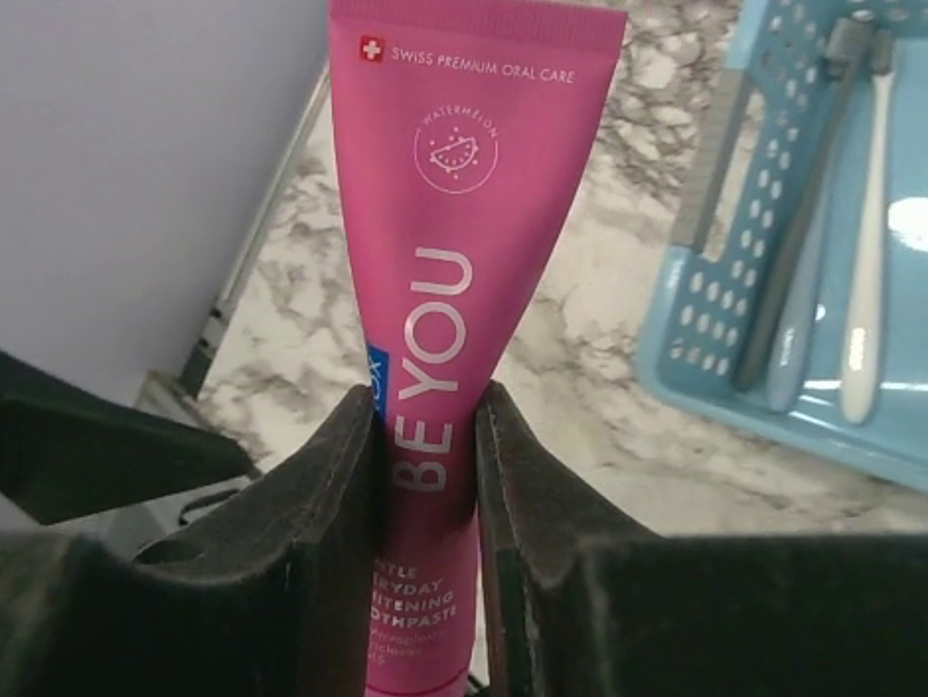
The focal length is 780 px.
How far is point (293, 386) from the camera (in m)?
0.589
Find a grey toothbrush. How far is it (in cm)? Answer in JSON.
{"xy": [850, 34], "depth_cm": 36.1}
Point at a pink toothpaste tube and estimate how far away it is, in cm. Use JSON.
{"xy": [468, 93], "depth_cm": 12.0}
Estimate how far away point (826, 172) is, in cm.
37.0
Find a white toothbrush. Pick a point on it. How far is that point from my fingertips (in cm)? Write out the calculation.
Where the fingertips would meet: pixel (433, 403), depth ≈ 14.9 cm
White toothbrush: pixel (863, 330), depth ≈ 34.3 cm
Forward = object depth - fingertip depth = 34.3 - 14.9 = 19.4 cm
Right of the fingertips ≈ 18.4 cm
Down from the fingertips ≈ -0.7 cm
Total distance = √(forward² + right² + down²) = √(19.4² + 18.4² + (-0.7)²) = 26.7 cm
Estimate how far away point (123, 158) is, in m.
0.619
